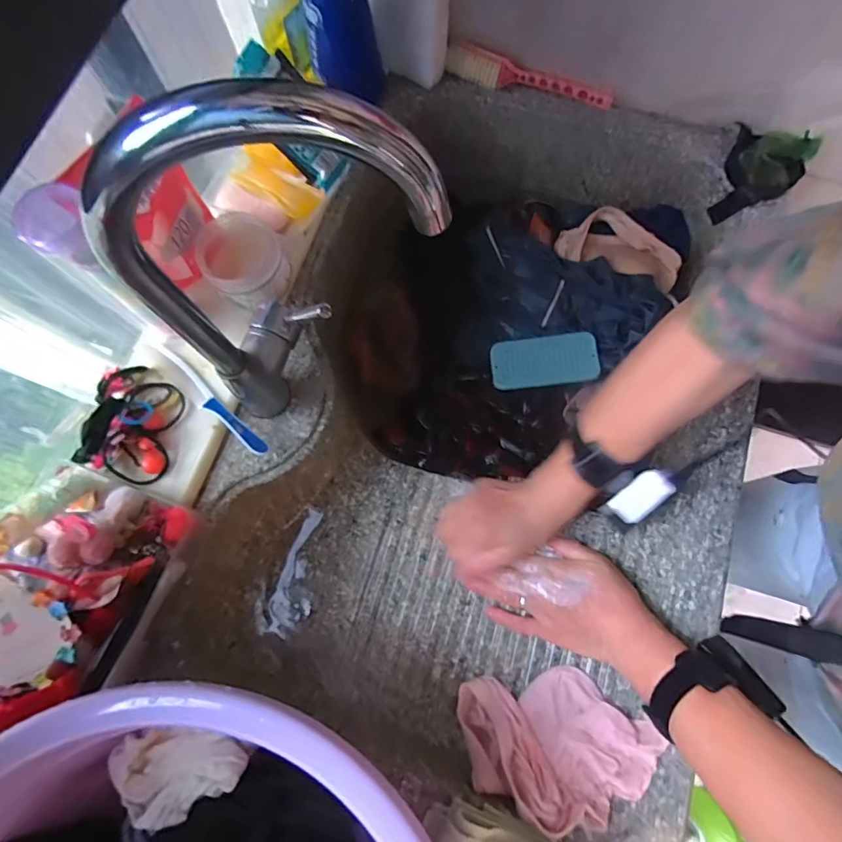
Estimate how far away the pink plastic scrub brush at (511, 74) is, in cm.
61.1
